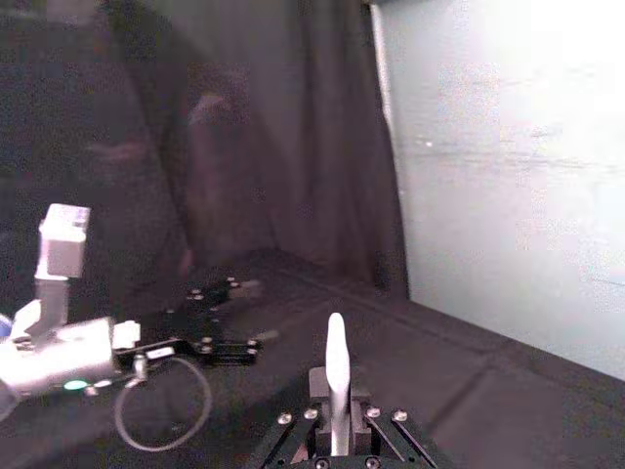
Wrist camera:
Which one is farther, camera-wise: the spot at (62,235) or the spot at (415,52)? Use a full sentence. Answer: Looking at the spot at (62,235) and the spot at (415,52), the one further back is the spot at (415,52).
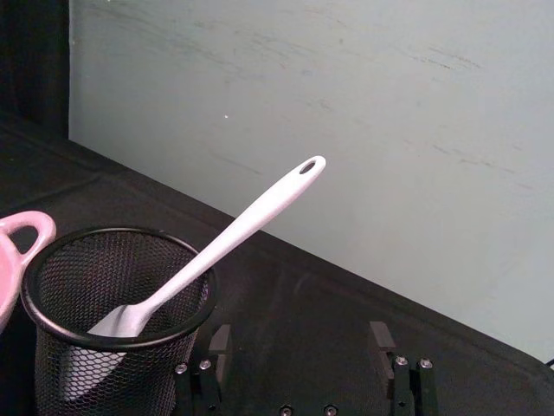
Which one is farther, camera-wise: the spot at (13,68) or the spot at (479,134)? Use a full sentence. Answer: Looking at the spot at (13,68) and the spot at (479,134), the one further back is the spot at (13,68).
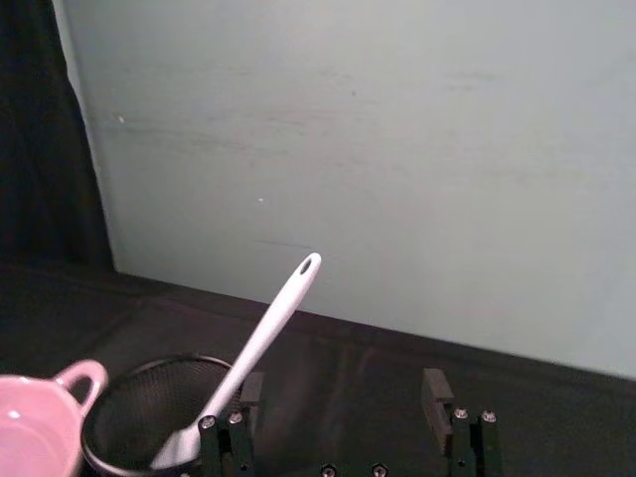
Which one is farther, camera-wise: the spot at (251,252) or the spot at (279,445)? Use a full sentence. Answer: Looking at the spot at (251,252) and the spot at (279,445), the one further back is the spot at (251,252).
